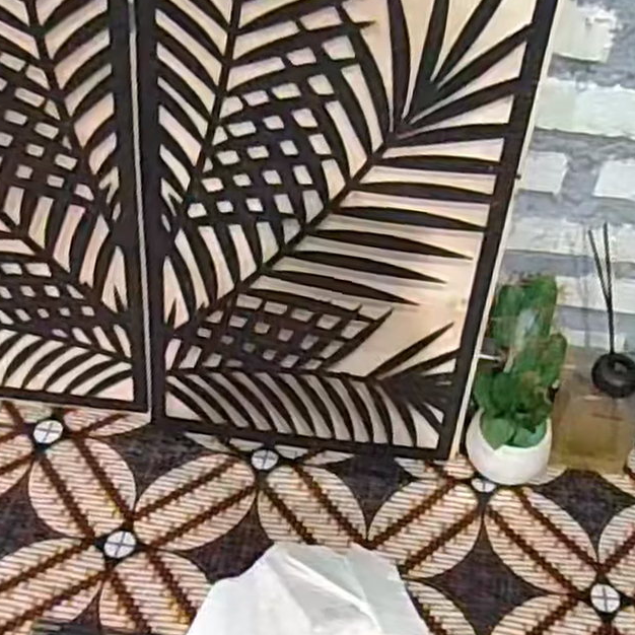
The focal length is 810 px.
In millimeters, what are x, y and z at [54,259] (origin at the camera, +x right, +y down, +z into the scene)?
(-230, -53, 718)

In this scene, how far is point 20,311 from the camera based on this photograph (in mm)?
758

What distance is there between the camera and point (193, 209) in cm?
67.7

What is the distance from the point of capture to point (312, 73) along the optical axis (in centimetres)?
59.7

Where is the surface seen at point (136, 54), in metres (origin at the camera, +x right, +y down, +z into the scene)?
(-0.135, -0.198, 0.598)

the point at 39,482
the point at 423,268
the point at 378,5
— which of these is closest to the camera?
the point at 378,5

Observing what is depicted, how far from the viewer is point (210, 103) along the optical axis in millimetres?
618

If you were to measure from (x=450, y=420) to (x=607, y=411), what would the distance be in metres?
0.145

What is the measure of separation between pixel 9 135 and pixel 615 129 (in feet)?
1.600

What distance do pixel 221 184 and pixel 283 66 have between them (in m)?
0.114

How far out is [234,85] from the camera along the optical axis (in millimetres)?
610

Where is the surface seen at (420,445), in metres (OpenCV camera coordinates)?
(0.102, 0.124, 0.797)

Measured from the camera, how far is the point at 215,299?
28.71 inches

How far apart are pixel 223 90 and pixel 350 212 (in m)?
0.141

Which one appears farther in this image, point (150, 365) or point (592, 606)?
point (150, 365)

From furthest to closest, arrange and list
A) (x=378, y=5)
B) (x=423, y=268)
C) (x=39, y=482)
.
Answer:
(x=39, y=482) → (x=423, y=268) → (x=378, y=5)

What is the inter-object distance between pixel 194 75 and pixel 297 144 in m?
0.094

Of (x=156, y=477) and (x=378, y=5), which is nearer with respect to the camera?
(x=378, y=5)

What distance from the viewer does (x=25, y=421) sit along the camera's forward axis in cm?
80.7

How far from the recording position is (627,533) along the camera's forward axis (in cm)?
75.7

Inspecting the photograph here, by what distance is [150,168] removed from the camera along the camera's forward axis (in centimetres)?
65.9

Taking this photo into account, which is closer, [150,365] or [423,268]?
[423,268]

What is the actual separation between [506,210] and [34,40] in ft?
1.263
